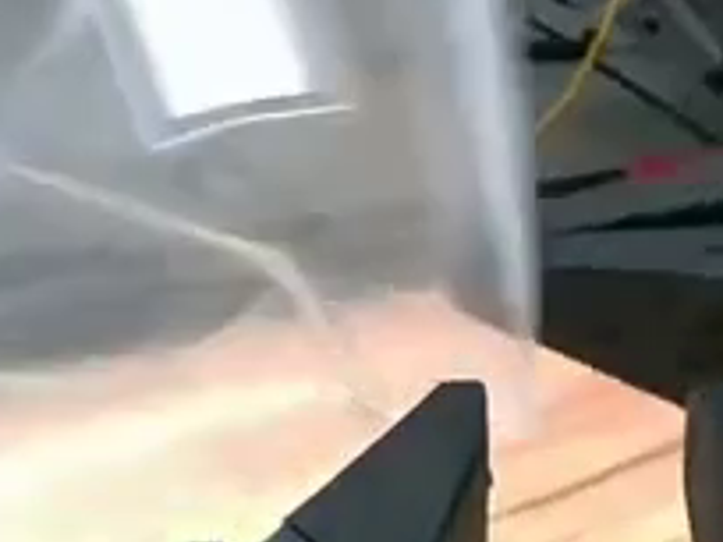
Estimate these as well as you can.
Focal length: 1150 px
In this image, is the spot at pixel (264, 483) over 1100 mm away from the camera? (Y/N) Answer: N.
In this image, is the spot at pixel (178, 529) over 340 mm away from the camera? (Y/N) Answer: Y.
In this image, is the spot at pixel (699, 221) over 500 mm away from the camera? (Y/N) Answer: N.
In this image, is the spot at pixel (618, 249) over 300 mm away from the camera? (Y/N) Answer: N.
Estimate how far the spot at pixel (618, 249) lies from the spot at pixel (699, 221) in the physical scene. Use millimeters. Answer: Approximately 16 mm.
